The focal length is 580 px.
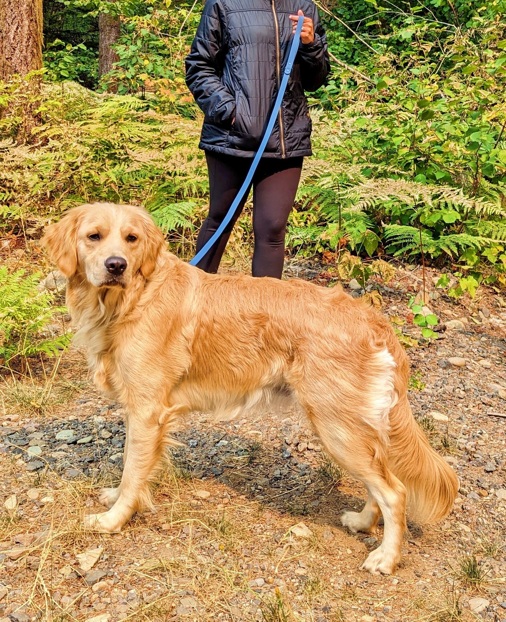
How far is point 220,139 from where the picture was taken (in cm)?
382

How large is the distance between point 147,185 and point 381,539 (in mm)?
4860

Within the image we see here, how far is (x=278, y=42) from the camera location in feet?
12.3

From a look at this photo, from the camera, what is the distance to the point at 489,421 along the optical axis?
4242 mm

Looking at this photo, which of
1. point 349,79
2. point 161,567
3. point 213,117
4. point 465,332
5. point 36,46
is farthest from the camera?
point 349,79

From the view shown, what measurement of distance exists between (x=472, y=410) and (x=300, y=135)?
95.4 inches

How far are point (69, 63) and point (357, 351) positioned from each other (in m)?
13.4

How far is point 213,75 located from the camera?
12.6 feet

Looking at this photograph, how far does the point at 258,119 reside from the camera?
3.74 m

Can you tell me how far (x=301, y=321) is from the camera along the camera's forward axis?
289 centimetres

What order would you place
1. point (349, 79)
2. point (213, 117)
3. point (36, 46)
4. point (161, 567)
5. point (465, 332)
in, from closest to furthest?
point (161, 567), point (213, 117), point (465, 332), point (36, 46), point (349, 79)

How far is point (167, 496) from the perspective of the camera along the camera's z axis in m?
3.43

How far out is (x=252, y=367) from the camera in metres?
3.02

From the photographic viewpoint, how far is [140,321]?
2980 mm

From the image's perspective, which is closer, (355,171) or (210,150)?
(210,150)

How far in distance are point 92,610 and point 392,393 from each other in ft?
5.57

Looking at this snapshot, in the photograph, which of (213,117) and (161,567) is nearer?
(161,567)

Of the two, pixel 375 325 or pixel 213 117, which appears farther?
pixel 213 117

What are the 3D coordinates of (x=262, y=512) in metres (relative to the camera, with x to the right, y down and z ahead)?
(0.05, 1.17, 3.34)

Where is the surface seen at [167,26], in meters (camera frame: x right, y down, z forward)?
(-1.37, -4.53, 9.19)

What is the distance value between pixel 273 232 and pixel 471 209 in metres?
3.13

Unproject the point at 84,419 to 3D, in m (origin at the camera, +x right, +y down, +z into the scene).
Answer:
(-1.21, 0.78, 4.15)

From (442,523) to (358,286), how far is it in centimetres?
328
